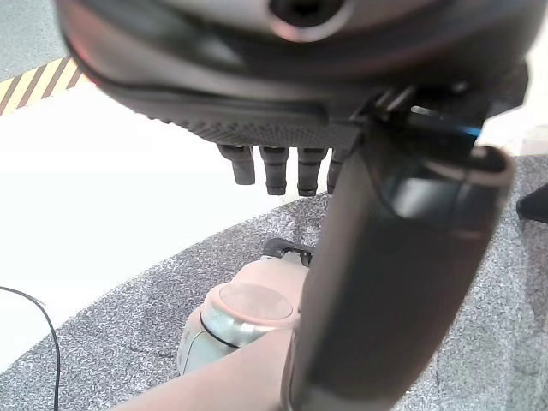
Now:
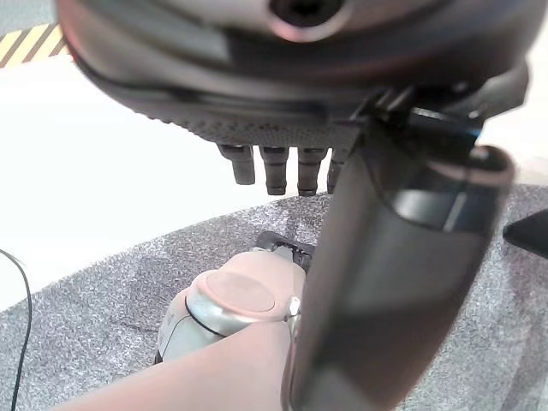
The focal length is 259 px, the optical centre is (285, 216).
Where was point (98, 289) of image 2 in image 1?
[115, 318]
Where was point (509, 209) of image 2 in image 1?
[519, 183]
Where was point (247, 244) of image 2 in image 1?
[255, 254]
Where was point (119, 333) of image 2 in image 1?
[141, 360]
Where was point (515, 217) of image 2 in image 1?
[527, 190]
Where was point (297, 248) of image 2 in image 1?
[304, 252]
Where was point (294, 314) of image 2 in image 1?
hidden
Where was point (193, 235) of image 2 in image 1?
[200, 253]
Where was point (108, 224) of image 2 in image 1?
[117, 253]
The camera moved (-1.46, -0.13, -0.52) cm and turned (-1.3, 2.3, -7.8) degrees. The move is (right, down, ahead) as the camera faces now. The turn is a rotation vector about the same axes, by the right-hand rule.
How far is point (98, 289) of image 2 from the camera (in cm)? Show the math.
In image 1: (115, 318)
Lens distortion: small
With the camera's turn undone = (115, 318) rotated by (1.3, -2.3, 7.8) degrees = (89, 289)
Disparity in x = 89 − 98 = -9 px, too small to triangulate
Estimated depth ≈ 51.0 cm
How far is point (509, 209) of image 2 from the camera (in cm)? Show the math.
In image 1: (519, 183)
Lens distortion: small
With the camera's turn undone = (519, 183) rotated by (1.3, -2.3, 7.8) degrees = (504, 209)
Disparity in x = 504 − 509 = -5 px, too small to triangulate
Estimated depth ≈ 54.8 cm
